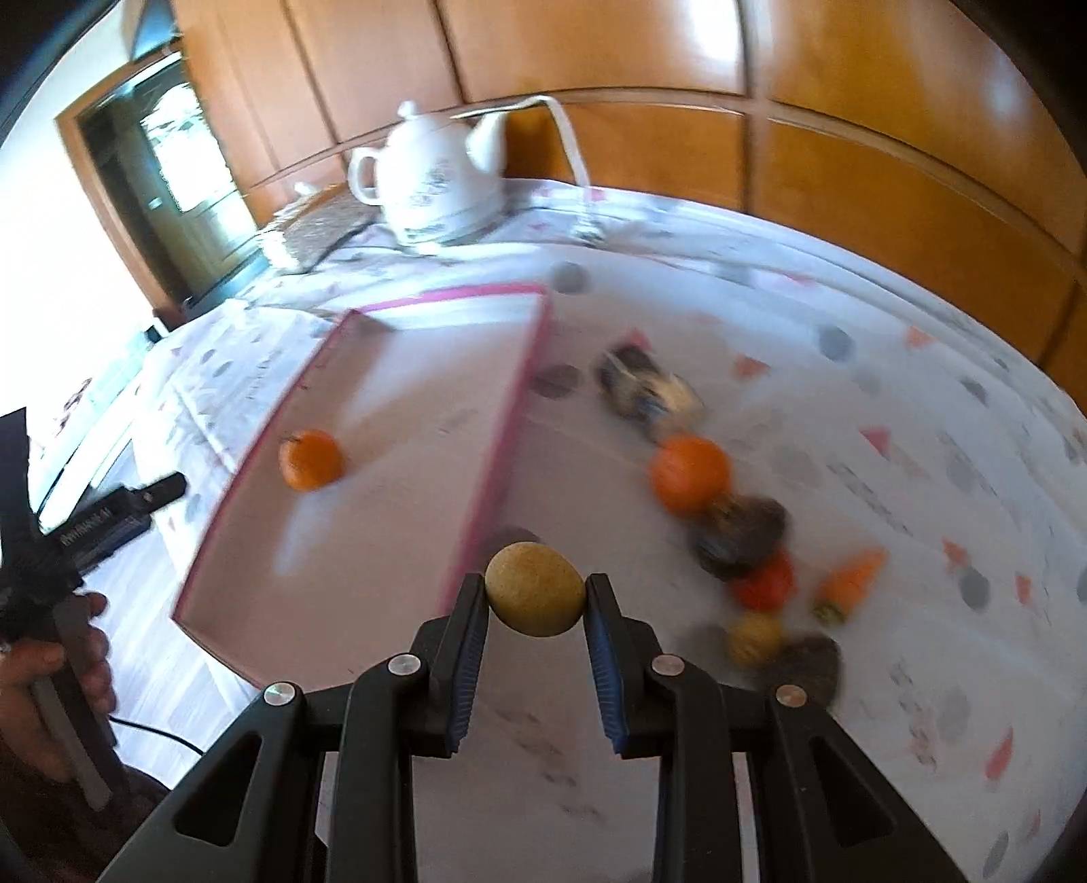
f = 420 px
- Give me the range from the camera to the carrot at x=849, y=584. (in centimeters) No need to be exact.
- About 15 centimeters
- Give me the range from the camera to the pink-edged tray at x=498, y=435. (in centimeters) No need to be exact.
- About 21 centimeters
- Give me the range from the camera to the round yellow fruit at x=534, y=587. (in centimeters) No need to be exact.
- About 11 centimeters
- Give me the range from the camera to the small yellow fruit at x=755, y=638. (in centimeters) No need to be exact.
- About 15 centimeters
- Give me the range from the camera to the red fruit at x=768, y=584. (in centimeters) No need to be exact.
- About 16 centimeters
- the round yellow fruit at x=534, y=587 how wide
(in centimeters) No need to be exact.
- About 3 centimeters
